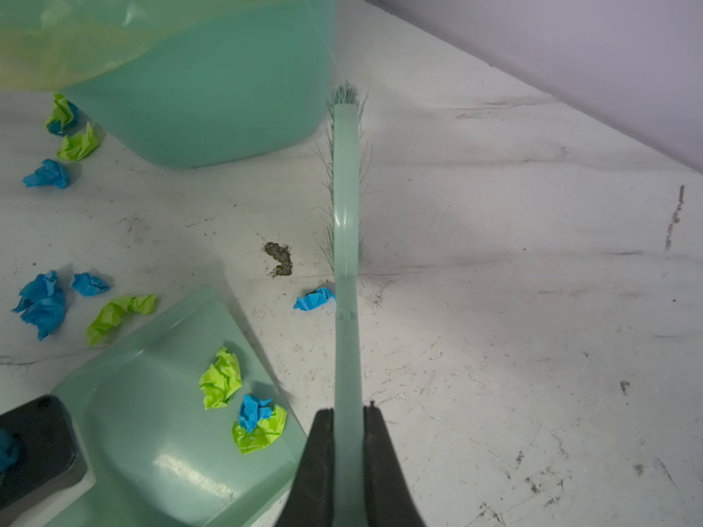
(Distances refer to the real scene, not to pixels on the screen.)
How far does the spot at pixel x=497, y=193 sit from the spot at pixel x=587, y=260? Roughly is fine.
0.10 m.
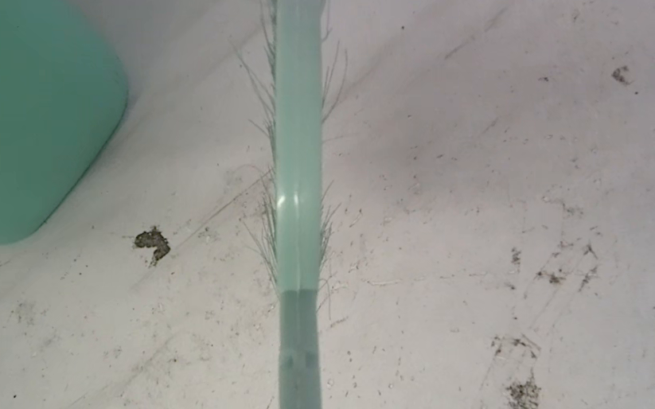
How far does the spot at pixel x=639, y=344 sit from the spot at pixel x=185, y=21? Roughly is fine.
0.37 m.
